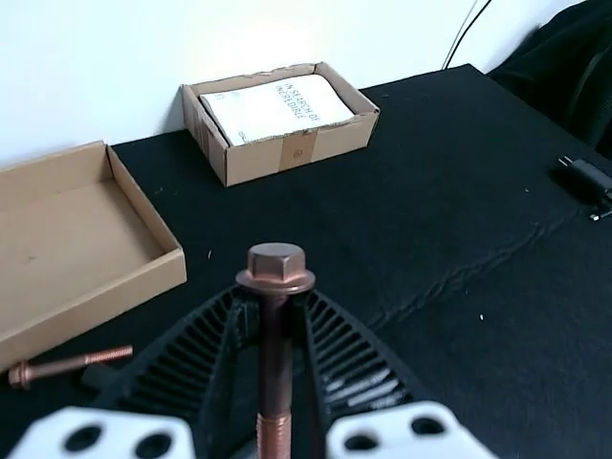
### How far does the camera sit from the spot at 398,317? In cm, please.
34.6 cm

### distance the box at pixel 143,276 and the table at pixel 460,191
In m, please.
0.324 m

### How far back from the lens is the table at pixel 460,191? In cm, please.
45.5 cm

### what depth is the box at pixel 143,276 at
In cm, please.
29.9 cm

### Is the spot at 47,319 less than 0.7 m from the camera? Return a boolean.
True

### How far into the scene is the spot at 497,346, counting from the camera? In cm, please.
34.8 cm

